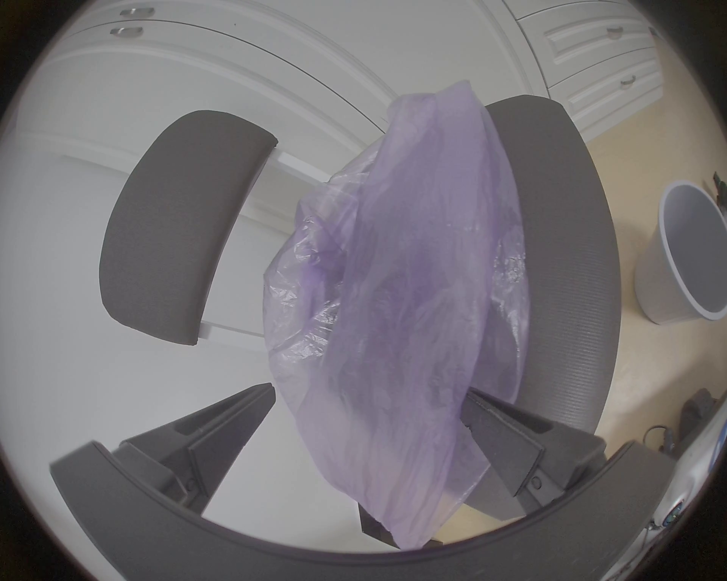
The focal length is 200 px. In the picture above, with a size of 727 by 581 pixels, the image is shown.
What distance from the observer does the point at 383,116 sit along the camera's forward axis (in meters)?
0.317

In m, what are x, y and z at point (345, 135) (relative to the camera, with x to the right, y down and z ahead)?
(-0.036, -0.333, 0.348)

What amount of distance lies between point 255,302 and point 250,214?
0.293 meters

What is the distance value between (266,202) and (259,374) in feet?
1.585

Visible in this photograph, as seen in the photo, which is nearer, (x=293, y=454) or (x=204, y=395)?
(x=204, y=395)

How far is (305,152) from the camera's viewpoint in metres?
0.371

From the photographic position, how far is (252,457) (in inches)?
15.35

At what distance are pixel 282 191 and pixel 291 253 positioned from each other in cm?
37.5

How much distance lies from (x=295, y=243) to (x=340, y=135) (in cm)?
32.9

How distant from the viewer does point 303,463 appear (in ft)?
1.532

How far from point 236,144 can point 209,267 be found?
0.683ft

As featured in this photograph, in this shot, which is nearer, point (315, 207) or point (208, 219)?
point (315, 207)

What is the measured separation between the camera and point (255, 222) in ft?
1.858

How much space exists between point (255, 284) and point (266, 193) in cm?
33.4

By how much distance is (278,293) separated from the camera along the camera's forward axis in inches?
7.25

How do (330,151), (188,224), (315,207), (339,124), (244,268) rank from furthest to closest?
(244,268), (330,151), (339,124), (188,224), (315,207)

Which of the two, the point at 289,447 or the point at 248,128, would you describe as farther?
the point at 289,447

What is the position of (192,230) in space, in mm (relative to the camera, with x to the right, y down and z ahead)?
(-244, -88, 220)

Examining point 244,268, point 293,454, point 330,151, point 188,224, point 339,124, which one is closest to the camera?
point 188,224

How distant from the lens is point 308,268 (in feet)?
0.590

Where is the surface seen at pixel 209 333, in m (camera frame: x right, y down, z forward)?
(-0.242, 0.066, 0.258)

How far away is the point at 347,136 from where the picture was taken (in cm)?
35.0

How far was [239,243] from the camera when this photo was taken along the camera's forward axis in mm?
590
